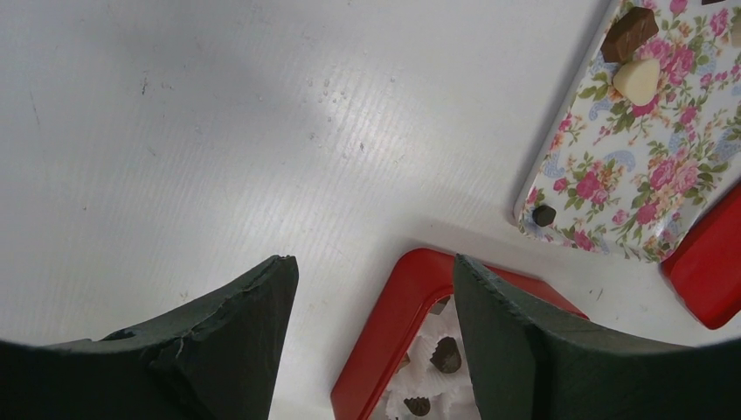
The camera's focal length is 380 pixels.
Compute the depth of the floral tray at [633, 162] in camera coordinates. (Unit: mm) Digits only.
336
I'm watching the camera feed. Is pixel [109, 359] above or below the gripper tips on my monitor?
below
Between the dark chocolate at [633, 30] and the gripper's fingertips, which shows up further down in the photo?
the gripper's fingertips
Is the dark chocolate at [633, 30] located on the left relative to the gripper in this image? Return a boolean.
false
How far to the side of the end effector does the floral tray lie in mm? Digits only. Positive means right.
232
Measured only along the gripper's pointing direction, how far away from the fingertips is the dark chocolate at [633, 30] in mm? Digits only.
189
